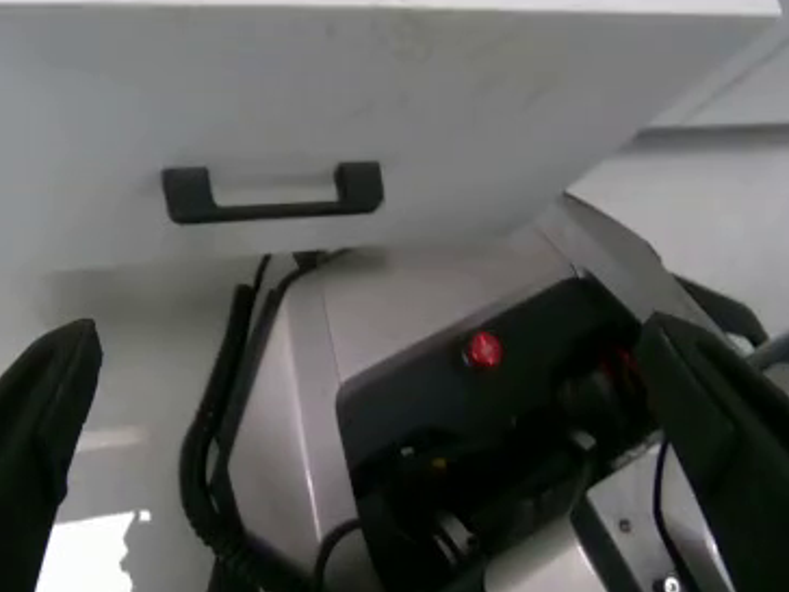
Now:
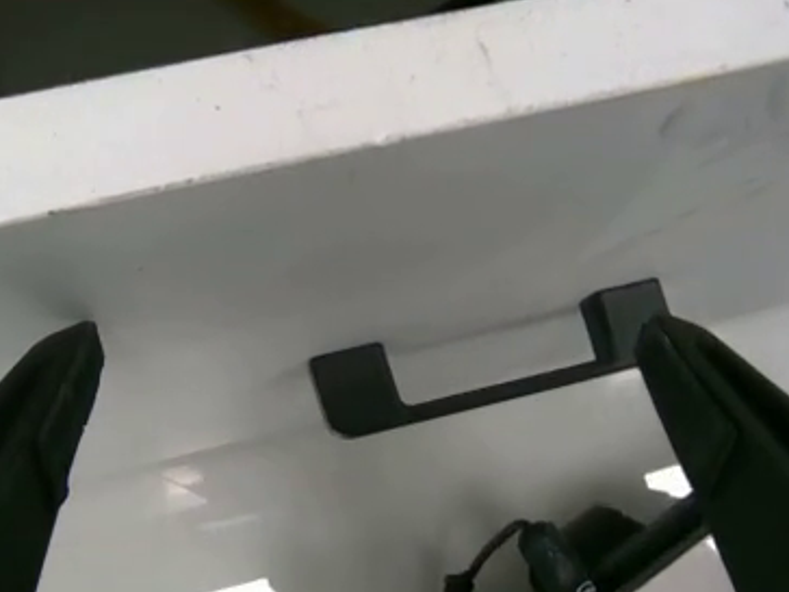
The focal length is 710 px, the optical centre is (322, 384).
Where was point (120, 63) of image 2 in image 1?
out of view
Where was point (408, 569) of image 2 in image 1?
[216, 306]
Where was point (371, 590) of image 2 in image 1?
[184, 318]
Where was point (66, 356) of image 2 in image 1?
on the gripper
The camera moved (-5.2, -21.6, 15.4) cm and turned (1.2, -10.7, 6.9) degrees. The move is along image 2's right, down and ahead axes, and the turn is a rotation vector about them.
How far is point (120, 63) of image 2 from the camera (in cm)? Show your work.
Match in image 1: out of view, so can't triangulate
Depth ≈ 30.6 cm
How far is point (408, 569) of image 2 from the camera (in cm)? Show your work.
Match in image 1: (216, 306)
Lens distortion: small
Corrected for the turn = (216, 306) rotated by (-1.2, 10.7, -6.9) degrees = (342, 327)
Shift in y = 327 − 569 = -242 px
Pixels from centre = 327 − 384 = -57 px
Depth = (focal length × move down − pixels from centre × move ahead) / shift = (710 × (-21.6) − (-57) × 15.4) / (-242) = (-15336 − (-877.8)) / (-242) = -14458.2 / (-242) = 59.7 cm
